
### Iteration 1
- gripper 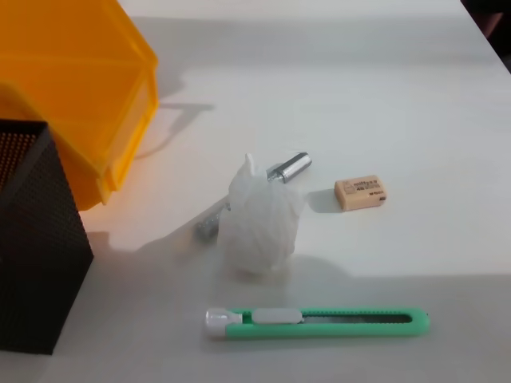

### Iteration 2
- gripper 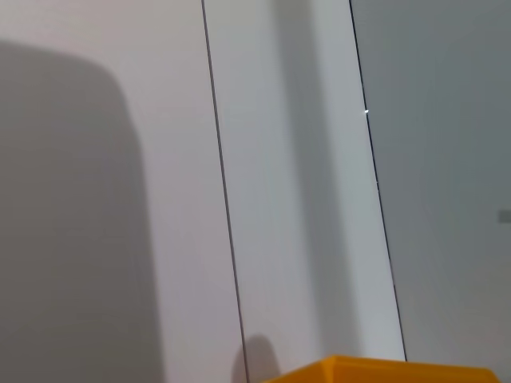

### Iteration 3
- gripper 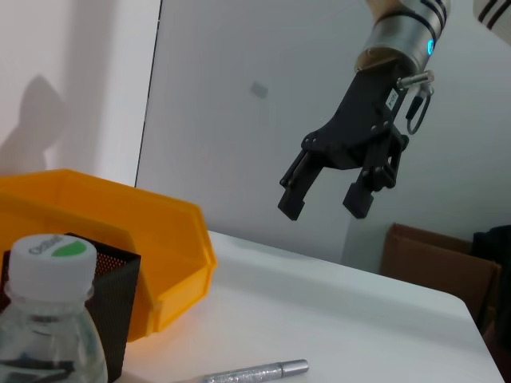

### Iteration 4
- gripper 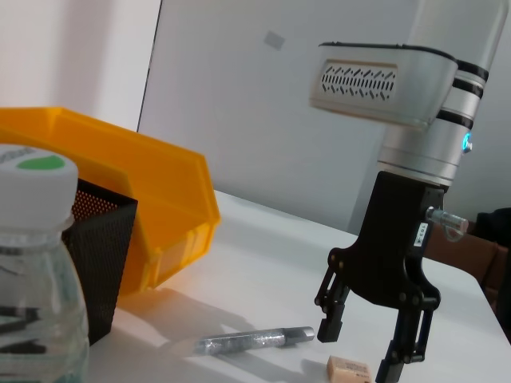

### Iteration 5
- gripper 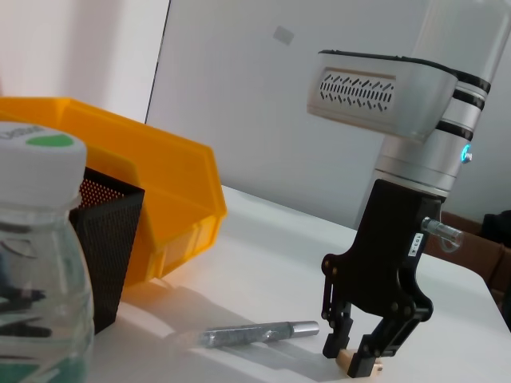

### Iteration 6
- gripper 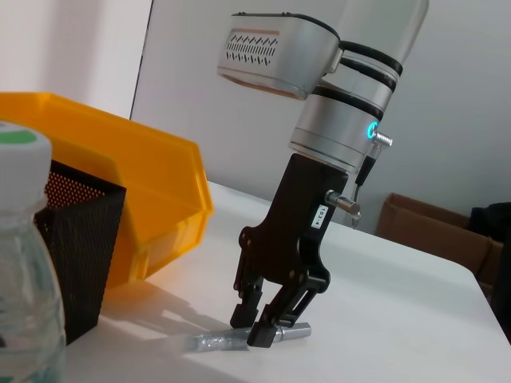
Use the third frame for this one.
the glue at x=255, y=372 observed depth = 44.2 cm
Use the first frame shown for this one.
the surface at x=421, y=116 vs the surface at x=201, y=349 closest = the surface at x=201, y=349
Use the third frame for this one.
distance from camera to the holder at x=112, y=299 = 36.4 cm
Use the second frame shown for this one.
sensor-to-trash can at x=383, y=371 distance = 52.0 cm
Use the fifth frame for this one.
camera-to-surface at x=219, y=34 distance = 78.3 cm
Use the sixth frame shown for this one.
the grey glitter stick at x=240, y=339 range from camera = 38.5 cm
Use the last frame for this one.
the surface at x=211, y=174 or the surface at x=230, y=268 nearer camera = the surface at x=230, y=268
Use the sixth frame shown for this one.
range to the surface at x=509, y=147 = 235.7 cm
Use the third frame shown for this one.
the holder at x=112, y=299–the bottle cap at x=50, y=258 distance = 19.2 cm
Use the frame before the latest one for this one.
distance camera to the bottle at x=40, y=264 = 15.0 cm
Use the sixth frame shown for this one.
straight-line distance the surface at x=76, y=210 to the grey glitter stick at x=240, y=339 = 17.3 cm
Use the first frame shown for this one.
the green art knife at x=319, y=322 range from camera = 28.1 cm
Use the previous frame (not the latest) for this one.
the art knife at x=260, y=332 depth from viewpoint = 40.0 cm
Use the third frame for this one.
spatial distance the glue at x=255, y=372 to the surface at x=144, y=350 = 10.5 cm
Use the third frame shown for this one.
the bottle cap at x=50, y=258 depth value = 18.2 cm
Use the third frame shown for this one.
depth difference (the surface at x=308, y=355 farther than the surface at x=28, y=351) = 31.7 cm
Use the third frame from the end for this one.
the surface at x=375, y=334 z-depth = 47.6 cm
